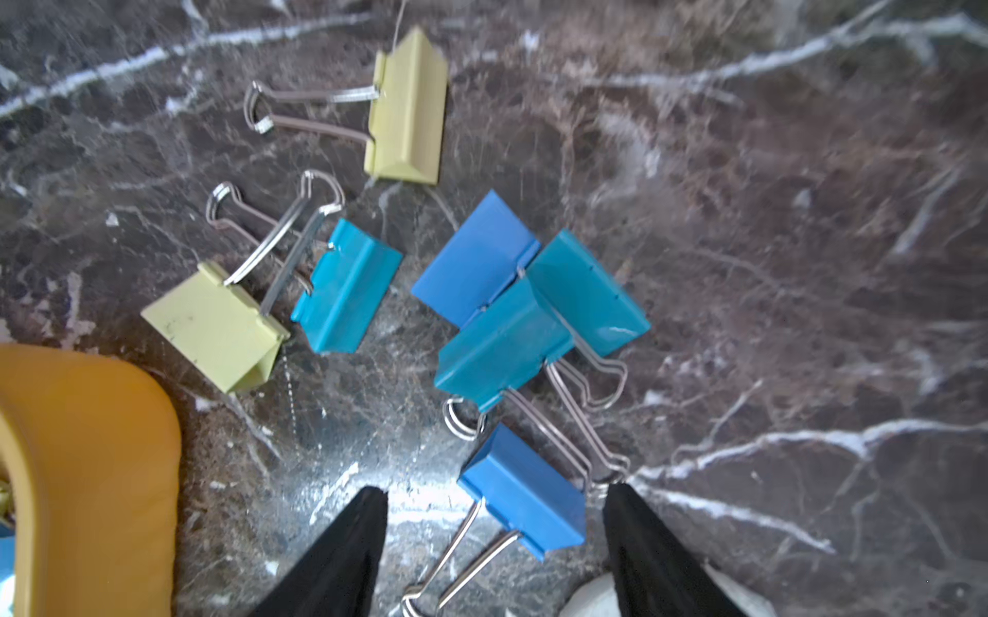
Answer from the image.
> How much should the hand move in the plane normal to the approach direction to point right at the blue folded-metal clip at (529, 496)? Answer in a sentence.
To center the blue folded-metal clip at (529, 496) on the tool axis, the gripper moves 0.6 inches to the right and 1.6 inches down.
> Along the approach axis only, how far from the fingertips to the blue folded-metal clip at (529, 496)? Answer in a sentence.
The approach-axis offset between the TCP and the blue folded-metal clip at (529, 496) is 1.3 inches.
